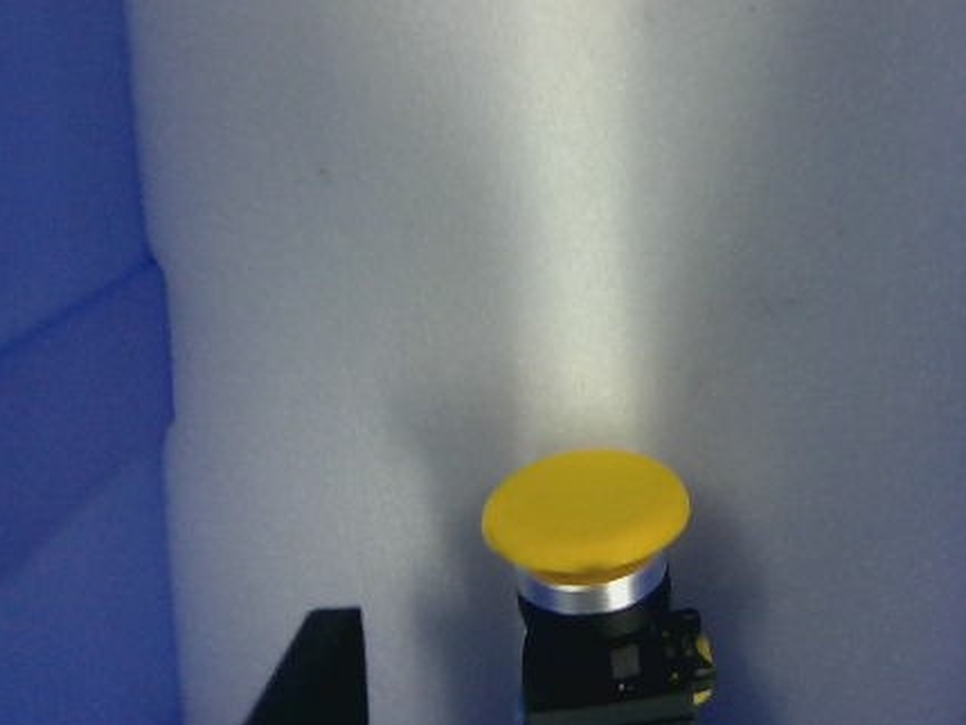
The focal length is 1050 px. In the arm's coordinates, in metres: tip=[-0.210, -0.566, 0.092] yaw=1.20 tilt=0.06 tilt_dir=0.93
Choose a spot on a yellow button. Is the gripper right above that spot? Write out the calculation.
Yellow button: at (582, 516)
Where the gripper would land: (651, 551)
Offset right in the picture ~ -0.012 m
Offset up in the picture ~ 0.004 m
Picture right, in the arm's axes = (cos(yaw), sin(yaw)) = (cos(1.20), sin(1.20)) = (0.362, 0.932)
Picture up, in the arm's axes = (-sin(yaw), cos(yaw)) = (-0.932, 0.362)
Move = offset right * picture right + offset up * picture up = -0.012 * (0.362, 0.932) + 0.004 * (-0.932, 0.362) = (-0.008, -0.010) m
Goal = tip + move = (-0.210, -0.566) + (-0.008, -0.010) = (-0.218, -0.576) m
Length of the move = sqrt((-0.008)**2 + (-0.010)**2) = 0.013 m
Lined up (within 0.02 m)? 0.013 < 0.02, so yes
